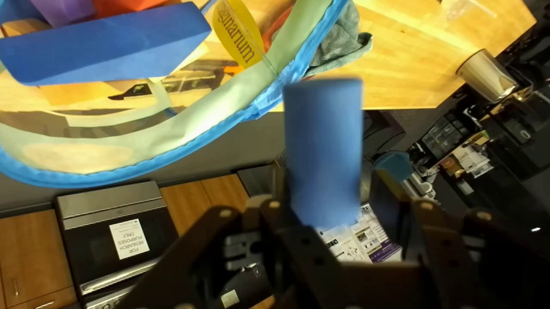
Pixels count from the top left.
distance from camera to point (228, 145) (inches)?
128.5 inches.
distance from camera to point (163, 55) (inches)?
11.5 inches.
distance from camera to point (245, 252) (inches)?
4.5 inches.
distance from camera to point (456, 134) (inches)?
238.8 inches.
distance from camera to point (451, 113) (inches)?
239.3 inches.
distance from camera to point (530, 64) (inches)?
188.2 inches.
